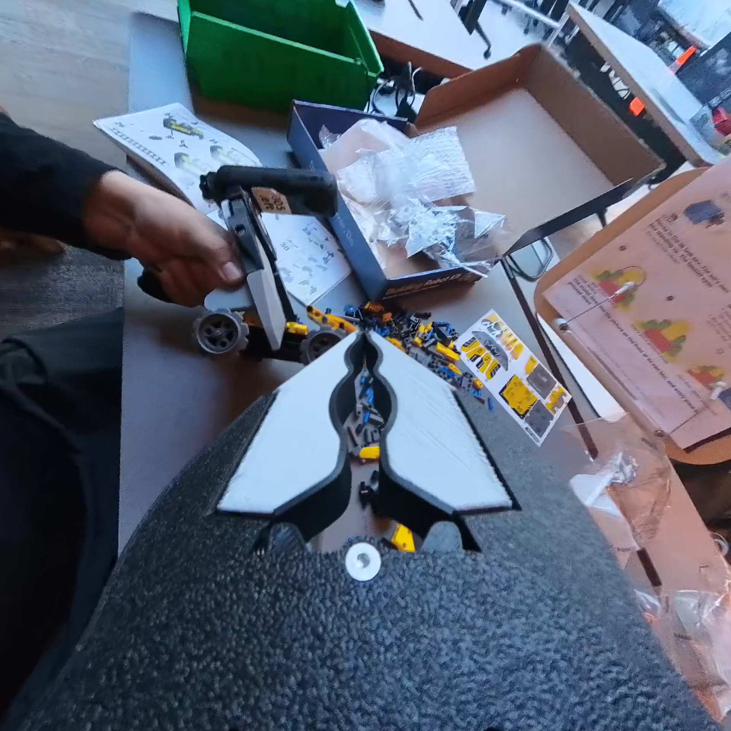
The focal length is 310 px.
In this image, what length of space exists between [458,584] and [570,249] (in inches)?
32.73

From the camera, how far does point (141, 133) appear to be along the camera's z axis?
0.40m

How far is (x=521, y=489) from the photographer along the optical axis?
6.8 centimetres

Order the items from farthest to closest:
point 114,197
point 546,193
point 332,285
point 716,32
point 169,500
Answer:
point 716,32 > point 546,193 > point 332,285 > point 114,197 > point 169,500

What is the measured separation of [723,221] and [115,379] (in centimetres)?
74.7

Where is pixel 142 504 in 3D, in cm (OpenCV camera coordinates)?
(-19.2, 11.9, 26.4)

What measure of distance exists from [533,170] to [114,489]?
0.76 meters

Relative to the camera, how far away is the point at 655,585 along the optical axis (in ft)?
1.34

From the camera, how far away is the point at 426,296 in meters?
0.48

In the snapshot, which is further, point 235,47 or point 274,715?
point 235,47

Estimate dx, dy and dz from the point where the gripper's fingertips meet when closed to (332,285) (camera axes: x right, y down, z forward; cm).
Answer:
(-4.6, -9.7, 27.1)

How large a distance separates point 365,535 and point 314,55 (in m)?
0.66

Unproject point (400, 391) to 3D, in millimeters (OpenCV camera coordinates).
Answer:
(11, 8, 97)

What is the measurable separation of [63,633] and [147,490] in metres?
0.15

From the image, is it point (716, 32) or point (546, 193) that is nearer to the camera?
point (546, 193)

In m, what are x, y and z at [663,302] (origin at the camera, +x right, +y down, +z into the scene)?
(0.383, -0.081, 0.395)

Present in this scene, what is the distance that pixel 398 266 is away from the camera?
18.63 inches

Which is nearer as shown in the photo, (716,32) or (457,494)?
(457,494)

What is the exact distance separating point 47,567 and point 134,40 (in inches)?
28.42

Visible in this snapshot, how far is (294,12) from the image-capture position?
21.81 inches

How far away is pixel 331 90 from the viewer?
1.676 feet

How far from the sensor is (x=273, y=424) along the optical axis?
84mm

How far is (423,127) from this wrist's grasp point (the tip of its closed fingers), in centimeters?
60.1

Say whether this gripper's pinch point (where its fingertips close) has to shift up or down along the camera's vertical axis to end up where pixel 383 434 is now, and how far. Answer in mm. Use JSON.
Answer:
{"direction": "down", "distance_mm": 33}

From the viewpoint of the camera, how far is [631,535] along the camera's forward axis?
33.6cm

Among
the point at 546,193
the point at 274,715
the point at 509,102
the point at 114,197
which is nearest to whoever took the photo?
the point at 274,715

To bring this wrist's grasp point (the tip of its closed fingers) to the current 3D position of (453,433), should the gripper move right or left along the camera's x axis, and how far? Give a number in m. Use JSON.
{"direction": "right", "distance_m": 0.024}
